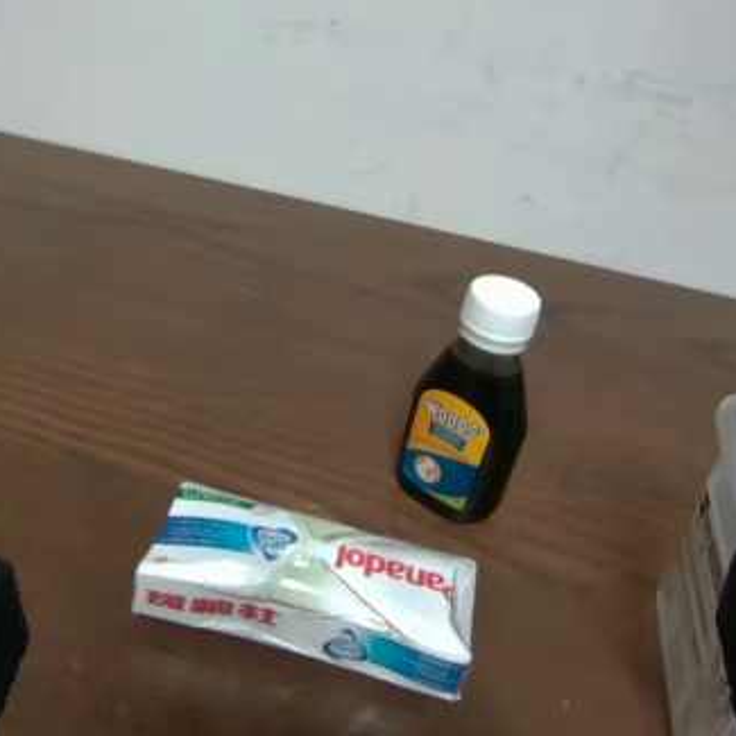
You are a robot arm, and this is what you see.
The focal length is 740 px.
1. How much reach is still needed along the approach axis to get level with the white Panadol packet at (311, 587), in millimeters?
122mm
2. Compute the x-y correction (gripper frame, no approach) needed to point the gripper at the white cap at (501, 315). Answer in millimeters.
Right: 58mm and down: 50mm
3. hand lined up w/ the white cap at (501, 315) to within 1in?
No
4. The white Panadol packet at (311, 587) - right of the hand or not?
No
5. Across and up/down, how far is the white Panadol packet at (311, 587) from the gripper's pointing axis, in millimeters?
Left: 15mm and down: 123mm
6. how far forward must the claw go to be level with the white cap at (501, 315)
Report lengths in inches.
7.5in
